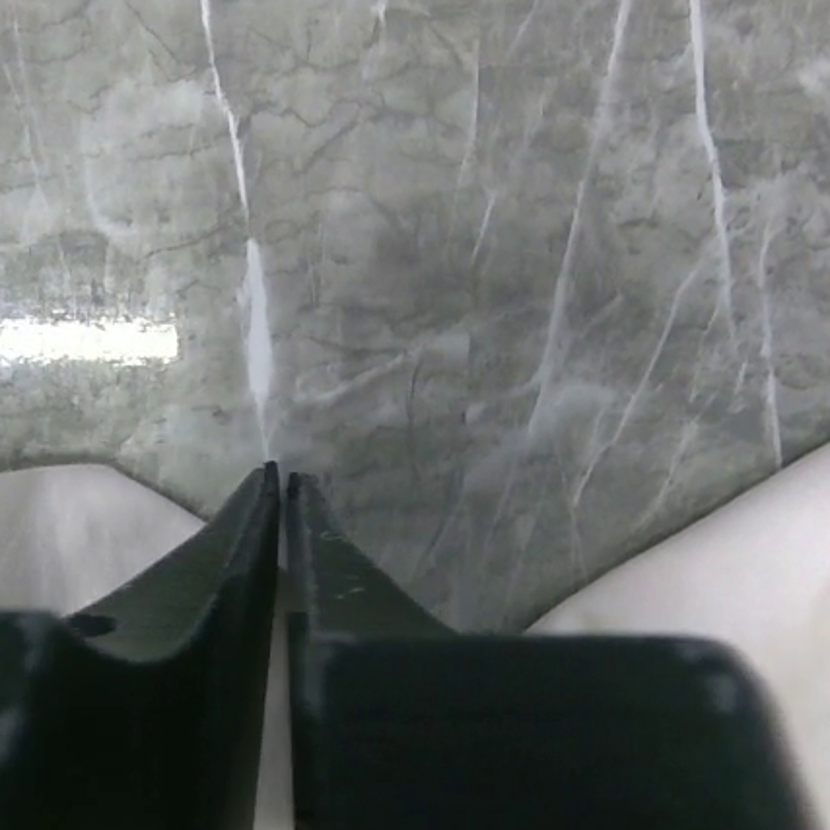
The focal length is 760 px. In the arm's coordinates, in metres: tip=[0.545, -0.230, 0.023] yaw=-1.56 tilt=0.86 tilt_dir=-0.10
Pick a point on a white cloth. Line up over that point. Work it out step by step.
White cloth: pixel (809, 574)
Spot straight below the gripper: (280, 486)
Offset right in the image ≈ 0.115 m
Offset up in the image ≈ -0.020 m
Image right, in the arm's axes = (cos(yaw), sin(yaw)) = (cos(-1.56), sin(-1.56)) = (0.011, -1.000)
Image up, in the arm's axes = (-sin(yaw), cos(yaw)) = (1.000, 0.011)
Move = offset right × image right + offset up × image up = 0.115 × (0.011, -1.000) + (-0.020) × (1.000, 0.011) = (-0.019, -0.115) m
Goal = tip + move = (0.545, -0.230) + (-0.019, -0.115) = (0.526, -0.345) m
Distance to move = √((-0.019)² + (-0.115)²) = 0.117 m
Lined up before moving (within 0.02 m)? 0.117 ≥ 0.02, so no
